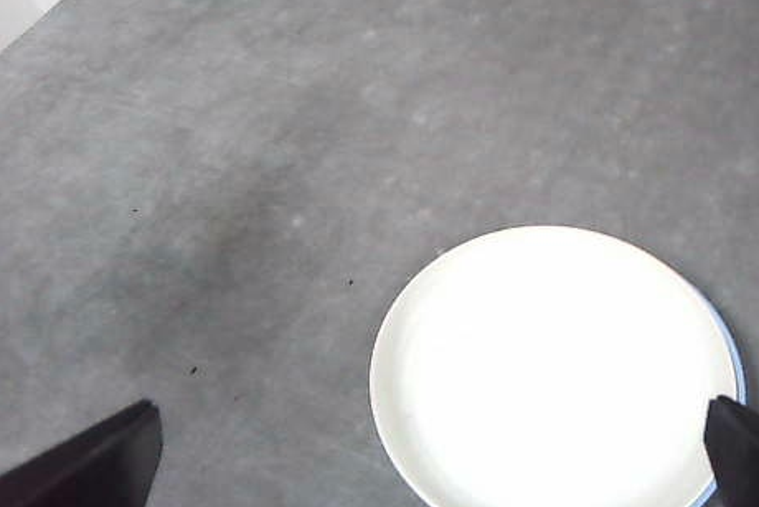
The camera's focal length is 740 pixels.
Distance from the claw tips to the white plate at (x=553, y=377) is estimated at 13.4 in.
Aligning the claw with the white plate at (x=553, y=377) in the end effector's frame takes 2.9 in to the right and 6.6 in down.
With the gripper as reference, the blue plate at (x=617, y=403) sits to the right.
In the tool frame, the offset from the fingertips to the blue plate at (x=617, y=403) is 4.2 in to the right, 6.7 in down and 10.4 in forward.
